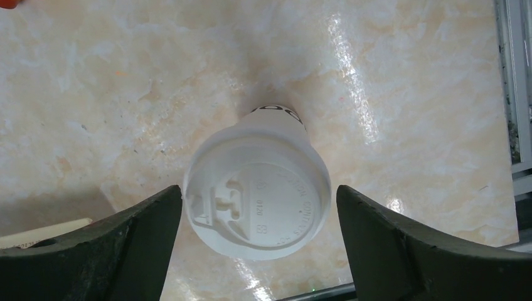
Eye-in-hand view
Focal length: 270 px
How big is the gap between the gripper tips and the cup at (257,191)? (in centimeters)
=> Close to 0.2 centimeters.
